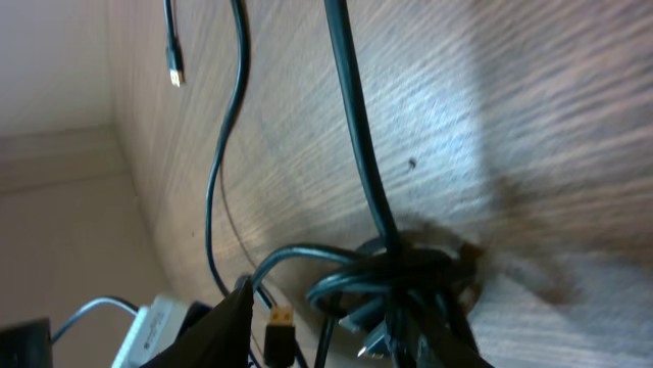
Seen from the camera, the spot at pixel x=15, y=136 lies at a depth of 26.1 inches.
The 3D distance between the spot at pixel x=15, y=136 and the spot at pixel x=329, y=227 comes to 31.5 inches.
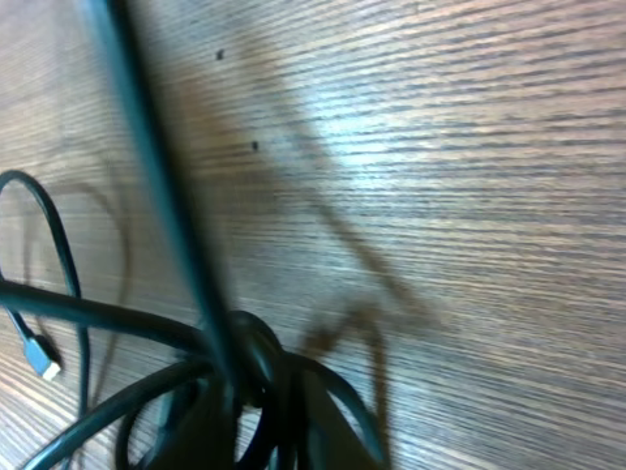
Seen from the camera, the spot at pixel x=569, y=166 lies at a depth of 4.0 inches.
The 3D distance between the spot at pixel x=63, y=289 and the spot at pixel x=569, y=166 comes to 9.5 inches.
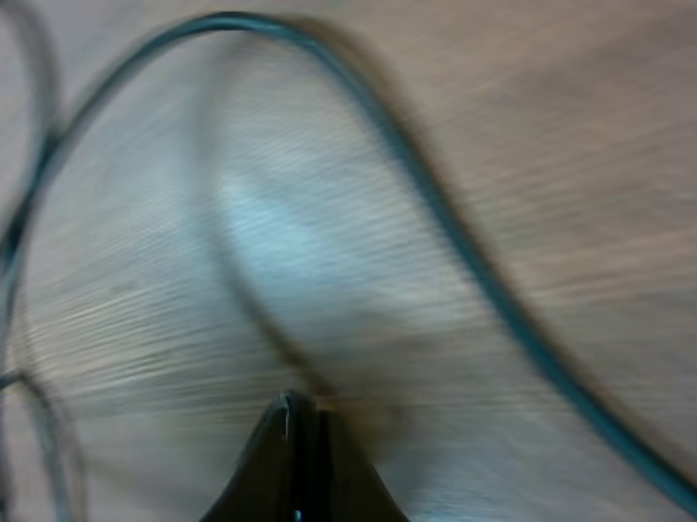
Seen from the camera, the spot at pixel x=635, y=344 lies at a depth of 4.5 inches.
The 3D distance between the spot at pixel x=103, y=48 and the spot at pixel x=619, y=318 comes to 8.9 inches.
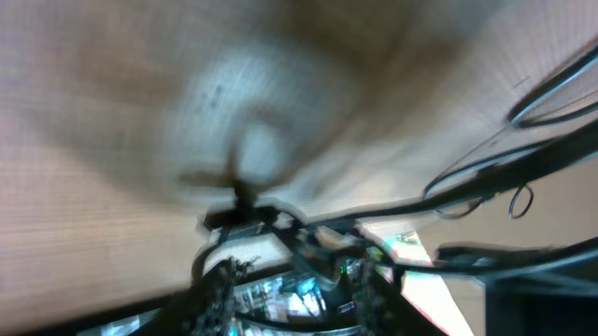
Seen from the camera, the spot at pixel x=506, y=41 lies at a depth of 4.2 inches.
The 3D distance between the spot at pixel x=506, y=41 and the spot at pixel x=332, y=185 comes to 4.3 inches.
